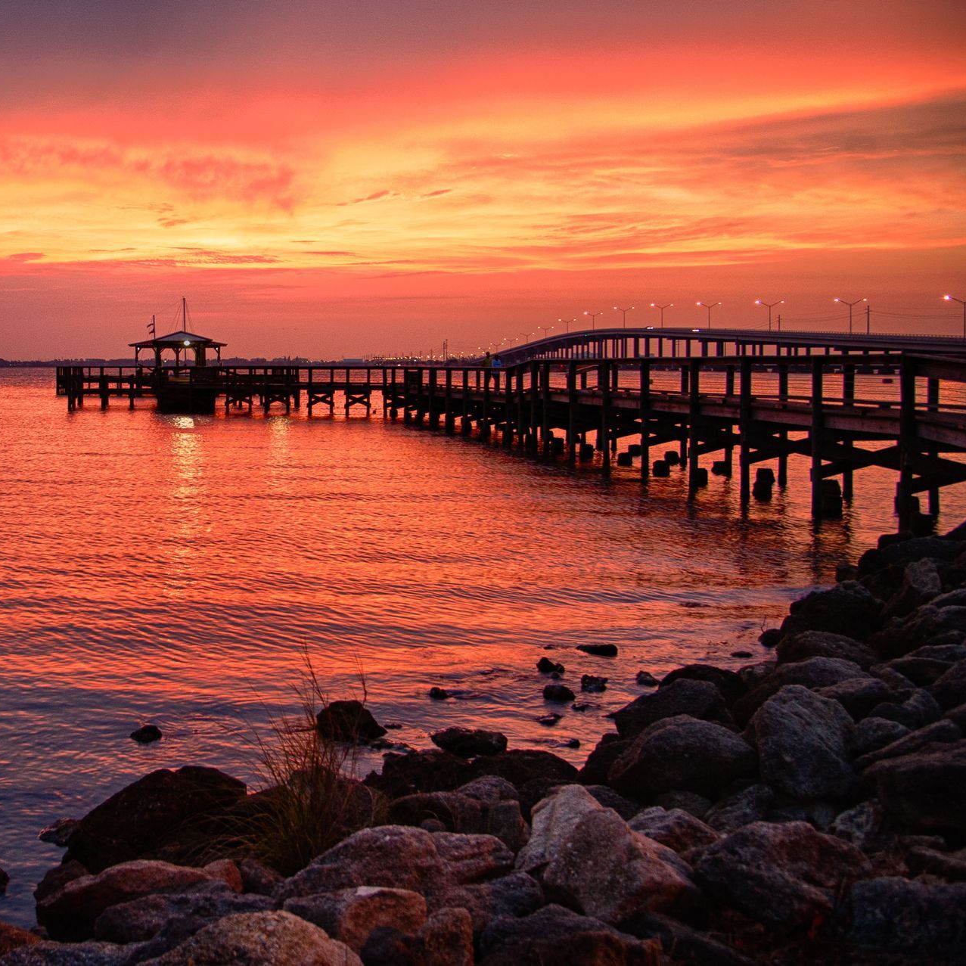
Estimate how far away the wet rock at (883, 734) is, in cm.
635.9
